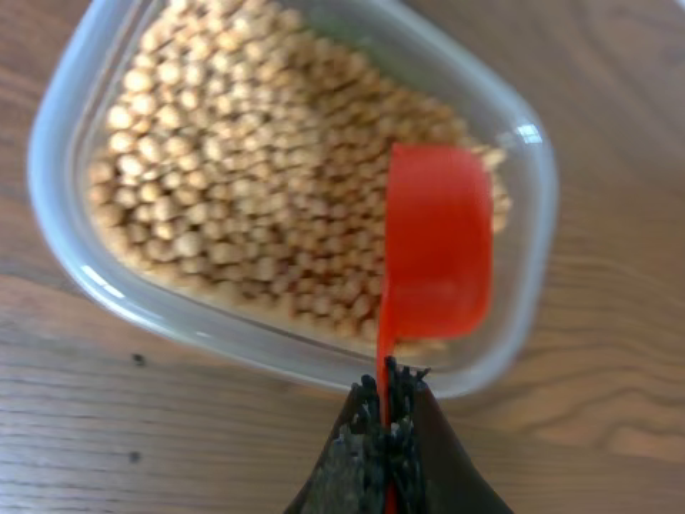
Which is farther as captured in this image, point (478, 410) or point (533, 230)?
point (478, 410)

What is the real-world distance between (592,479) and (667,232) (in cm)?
18.8

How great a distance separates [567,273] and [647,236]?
3.62 inches

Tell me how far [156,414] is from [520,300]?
5.78 inches

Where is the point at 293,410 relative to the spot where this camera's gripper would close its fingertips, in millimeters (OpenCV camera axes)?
(-28, 33, 112)

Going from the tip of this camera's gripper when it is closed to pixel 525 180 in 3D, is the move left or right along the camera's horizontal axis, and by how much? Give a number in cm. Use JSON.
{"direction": "right", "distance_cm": 6.6}

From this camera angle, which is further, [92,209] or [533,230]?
[533,230]

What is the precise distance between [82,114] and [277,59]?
60mm

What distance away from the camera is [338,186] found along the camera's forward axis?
163 millimetres

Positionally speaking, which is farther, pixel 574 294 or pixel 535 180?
pixel 574 294

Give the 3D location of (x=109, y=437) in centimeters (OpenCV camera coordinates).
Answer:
(-8.6, 6.7, 17.7)

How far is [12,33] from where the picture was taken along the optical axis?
0.550 feet

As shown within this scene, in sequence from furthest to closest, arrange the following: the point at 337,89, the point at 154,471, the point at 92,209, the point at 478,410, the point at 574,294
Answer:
the point at 574,294, the point at 478,410, the point at 154,471, the point at 337,89, the point at 92,209

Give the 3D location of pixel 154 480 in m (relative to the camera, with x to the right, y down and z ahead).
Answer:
(-0.072, 0.086, 0.183)

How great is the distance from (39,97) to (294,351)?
0.424ft

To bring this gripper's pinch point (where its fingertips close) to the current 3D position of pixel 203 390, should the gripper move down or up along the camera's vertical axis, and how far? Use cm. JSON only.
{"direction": "down", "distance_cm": 2.0}

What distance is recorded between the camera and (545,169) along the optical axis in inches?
6.85

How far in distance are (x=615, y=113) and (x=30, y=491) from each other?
37.8 centimetres

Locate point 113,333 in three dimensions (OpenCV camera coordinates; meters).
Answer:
(-0.085, 0.028, 0.178)

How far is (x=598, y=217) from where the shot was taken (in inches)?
11.73

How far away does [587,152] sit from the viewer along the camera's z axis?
29.5 cm

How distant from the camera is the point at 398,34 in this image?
0.502ft

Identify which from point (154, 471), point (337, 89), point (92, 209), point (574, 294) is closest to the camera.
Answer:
point (92, 209)

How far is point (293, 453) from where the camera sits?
20.6 centimetres

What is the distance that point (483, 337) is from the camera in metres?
0.171

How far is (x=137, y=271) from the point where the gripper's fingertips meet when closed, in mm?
77

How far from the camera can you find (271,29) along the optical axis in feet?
0.480
